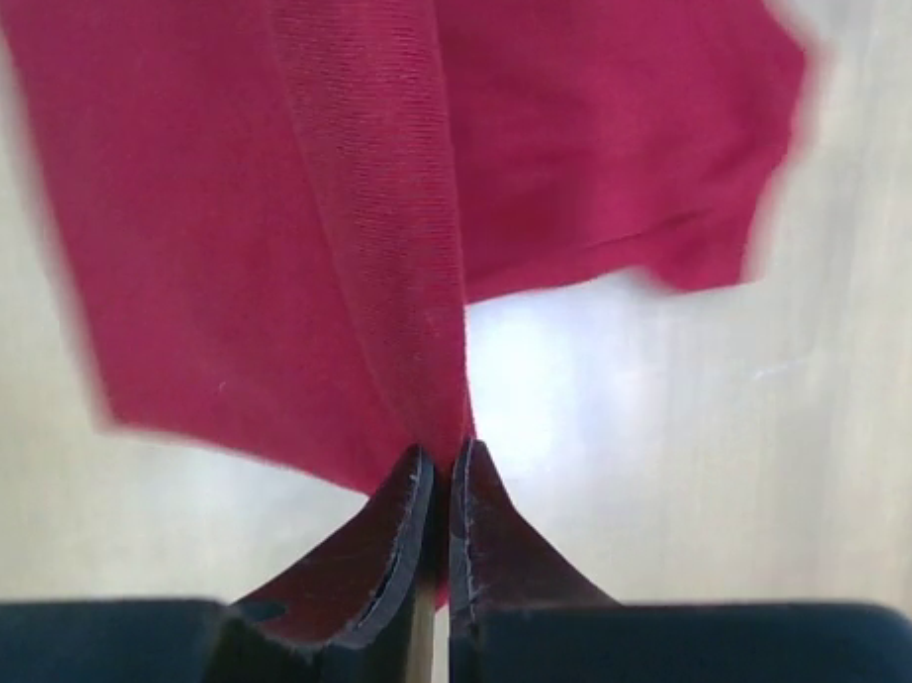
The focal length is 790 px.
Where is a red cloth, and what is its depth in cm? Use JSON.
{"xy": [309, 94], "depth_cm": 13.7}
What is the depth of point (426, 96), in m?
0.135
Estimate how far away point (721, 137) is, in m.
0.270
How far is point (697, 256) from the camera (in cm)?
28.2
